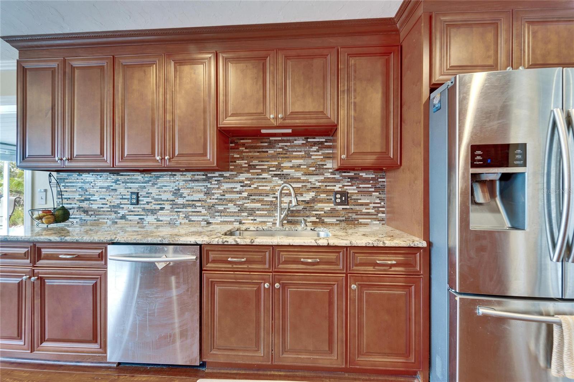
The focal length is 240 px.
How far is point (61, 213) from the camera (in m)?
2.066
